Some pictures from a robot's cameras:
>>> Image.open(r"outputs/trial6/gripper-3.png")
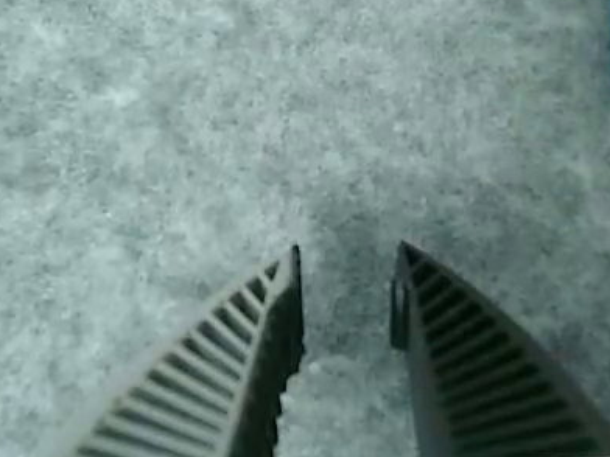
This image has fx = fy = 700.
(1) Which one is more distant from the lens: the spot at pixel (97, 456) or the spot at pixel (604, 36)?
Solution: The spot at pixel (604, 36)
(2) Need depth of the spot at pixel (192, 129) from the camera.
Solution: 0.164 m
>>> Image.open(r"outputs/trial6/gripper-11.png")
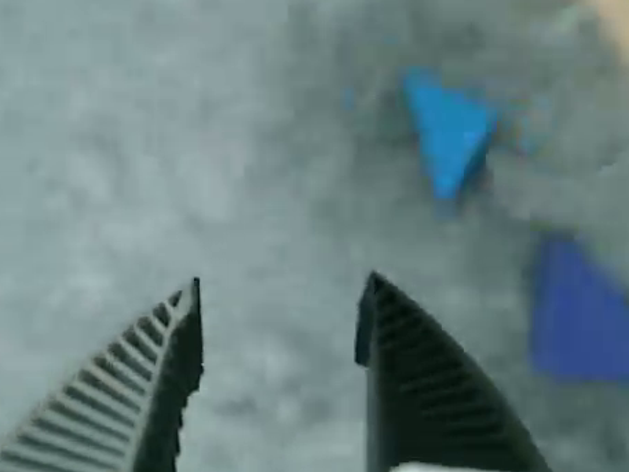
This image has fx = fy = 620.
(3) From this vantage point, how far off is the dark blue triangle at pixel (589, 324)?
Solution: 0.205 m
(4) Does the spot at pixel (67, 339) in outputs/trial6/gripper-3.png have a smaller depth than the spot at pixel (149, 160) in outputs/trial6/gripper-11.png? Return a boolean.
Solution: True
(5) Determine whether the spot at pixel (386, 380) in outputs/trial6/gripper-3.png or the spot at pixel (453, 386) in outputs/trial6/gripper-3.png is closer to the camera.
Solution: The spot at pixel (453, 386) in outputs/trial6/gripper-3.png
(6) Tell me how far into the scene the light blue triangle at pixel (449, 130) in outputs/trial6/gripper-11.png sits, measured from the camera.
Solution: 0.211 m
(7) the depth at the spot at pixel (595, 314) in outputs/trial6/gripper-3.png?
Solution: 0.143 m
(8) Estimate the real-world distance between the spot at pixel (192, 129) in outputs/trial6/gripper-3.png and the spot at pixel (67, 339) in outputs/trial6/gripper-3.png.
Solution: 0.053 m
